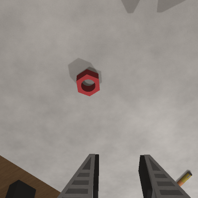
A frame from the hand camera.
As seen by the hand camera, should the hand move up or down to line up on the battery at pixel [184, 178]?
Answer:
down
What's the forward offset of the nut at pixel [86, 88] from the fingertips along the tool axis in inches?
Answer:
roughly 7.3 inches
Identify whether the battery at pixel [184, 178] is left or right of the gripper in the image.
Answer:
right
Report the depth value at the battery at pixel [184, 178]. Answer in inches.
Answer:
roughly 17.6 inches
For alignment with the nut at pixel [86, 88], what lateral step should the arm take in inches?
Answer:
left: 1.4 inches
